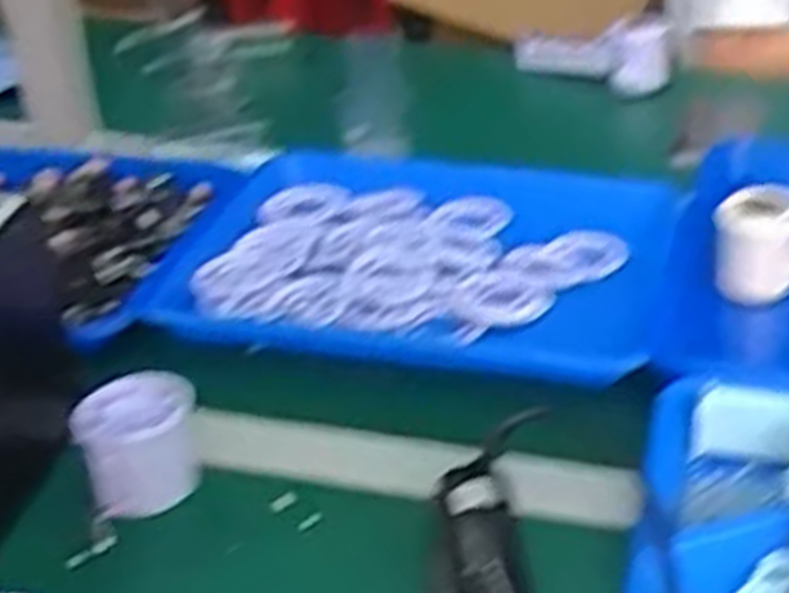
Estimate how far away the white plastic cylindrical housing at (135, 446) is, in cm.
64.9
